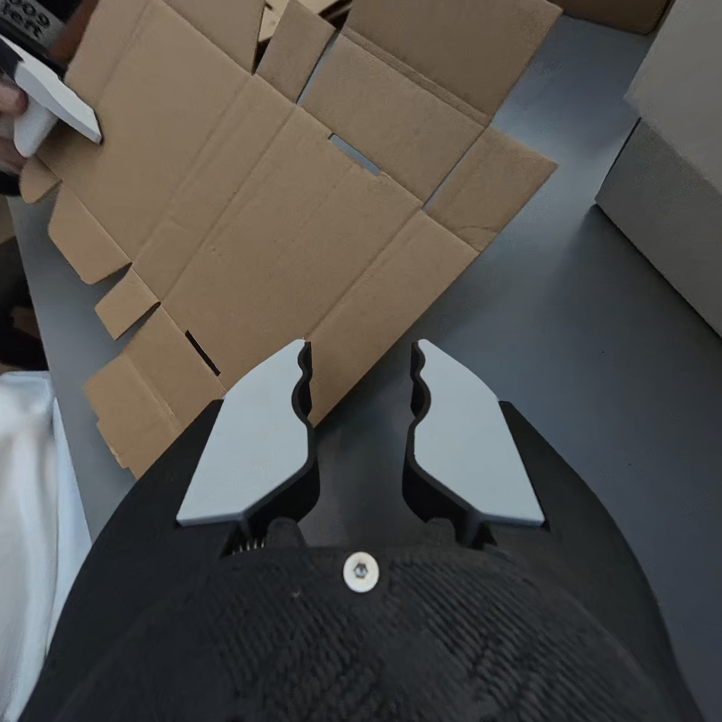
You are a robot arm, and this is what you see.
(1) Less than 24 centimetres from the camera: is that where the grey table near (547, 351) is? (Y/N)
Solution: Y.
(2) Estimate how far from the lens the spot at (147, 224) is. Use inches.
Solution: 8.0 inches.
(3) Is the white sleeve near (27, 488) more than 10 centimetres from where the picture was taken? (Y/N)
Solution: Y.
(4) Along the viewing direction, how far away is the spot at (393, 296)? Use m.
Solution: 0.147 metres.
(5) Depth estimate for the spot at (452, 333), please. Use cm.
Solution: 17.6 centimetres.
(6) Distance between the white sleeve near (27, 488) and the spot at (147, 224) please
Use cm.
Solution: 22.0 centimetres.
